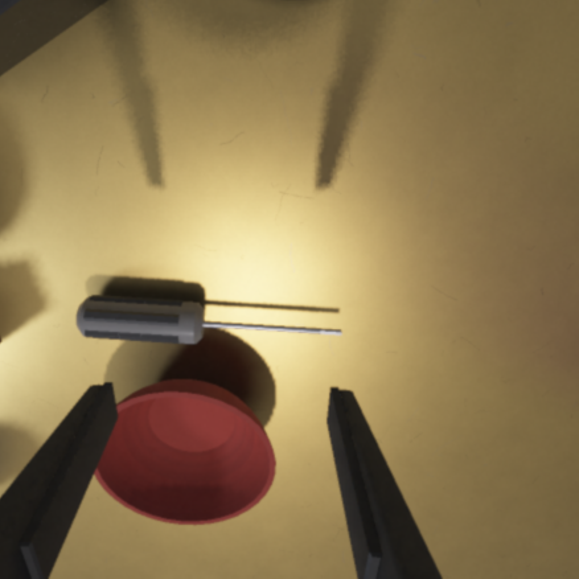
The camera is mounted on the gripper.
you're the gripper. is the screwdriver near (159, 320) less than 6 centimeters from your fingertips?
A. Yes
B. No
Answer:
B
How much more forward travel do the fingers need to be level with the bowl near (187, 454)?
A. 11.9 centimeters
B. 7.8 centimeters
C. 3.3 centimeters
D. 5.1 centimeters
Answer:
B
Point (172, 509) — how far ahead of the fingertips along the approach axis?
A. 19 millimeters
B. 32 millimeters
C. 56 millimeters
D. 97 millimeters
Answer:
C
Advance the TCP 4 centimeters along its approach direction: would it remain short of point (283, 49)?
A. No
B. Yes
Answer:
B
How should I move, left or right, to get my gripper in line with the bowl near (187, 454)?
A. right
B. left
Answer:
B
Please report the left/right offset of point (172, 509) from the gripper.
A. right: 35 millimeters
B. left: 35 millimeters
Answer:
B
